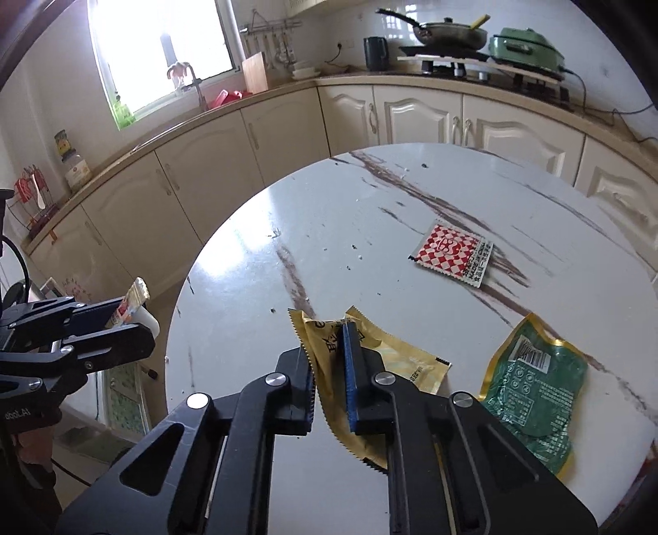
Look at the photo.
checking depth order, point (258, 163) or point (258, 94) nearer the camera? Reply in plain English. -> Point (258, 94) is in front.
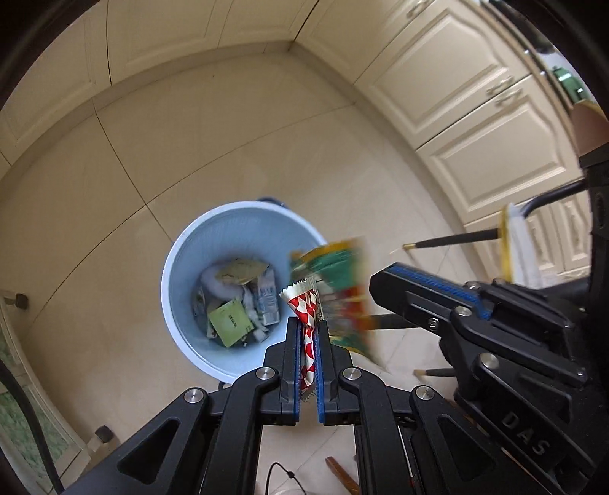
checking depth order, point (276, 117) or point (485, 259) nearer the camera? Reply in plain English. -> Point (276, 117) is in front.
